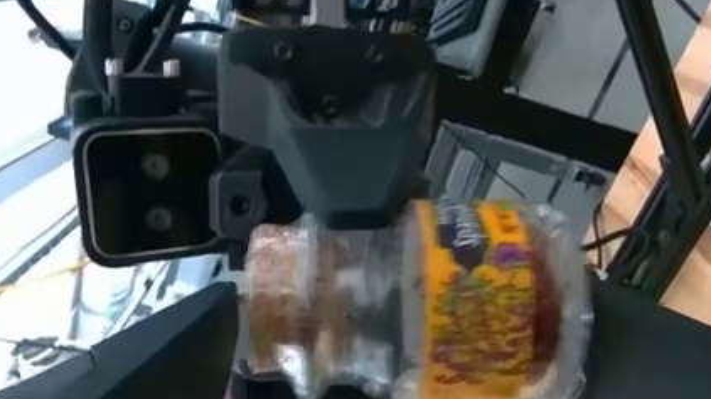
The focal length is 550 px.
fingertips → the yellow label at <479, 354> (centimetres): 2
